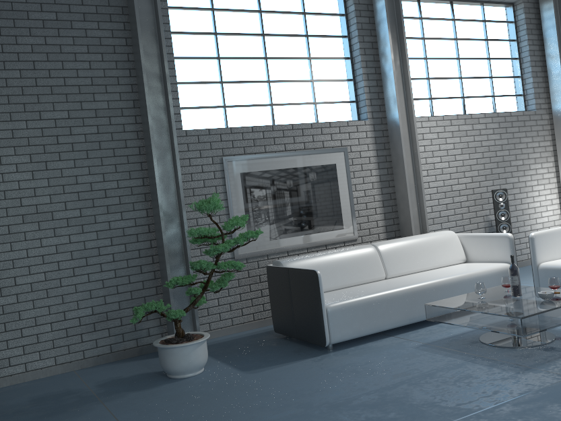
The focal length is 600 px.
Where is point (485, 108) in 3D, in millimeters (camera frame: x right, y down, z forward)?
(2677, -1341, 7889)

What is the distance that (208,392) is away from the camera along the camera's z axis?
13.3ft

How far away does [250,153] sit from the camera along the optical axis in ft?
19.6

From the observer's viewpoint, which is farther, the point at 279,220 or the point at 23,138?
the point at 279,220

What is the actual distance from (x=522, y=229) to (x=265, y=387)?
5083mm

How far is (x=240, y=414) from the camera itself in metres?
3.58

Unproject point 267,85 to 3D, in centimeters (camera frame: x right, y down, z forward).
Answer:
(-14, -133, 633)

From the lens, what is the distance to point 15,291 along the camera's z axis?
16.0ft

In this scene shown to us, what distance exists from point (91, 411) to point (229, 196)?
252 centimetres

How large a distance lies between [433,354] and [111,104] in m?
3.44

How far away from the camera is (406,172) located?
6.56 meters

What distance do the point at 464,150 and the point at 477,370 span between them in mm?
4035

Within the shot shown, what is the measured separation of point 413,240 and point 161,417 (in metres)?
3.26

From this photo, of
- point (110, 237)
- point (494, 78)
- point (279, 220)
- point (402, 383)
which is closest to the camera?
point (402, 383)

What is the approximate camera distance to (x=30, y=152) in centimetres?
498

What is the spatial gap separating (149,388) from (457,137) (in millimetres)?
4865

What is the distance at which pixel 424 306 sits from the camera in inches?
204

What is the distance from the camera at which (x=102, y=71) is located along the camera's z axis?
209 inches

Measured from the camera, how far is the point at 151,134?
5184 mm

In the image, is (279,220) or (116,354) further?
(279,220)

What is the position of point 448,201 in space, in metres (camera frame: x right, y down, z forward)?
(2.01, -0.11, 7.24)

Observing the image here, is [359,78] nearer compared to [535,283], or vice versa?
[535,283]

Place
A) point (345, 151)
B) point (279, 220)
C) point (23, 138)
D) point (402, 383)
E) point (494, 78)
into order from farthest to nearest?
point (494, 78)
point (345, 151)
point (279, 220)
point (23, 138)
point (402, 383)
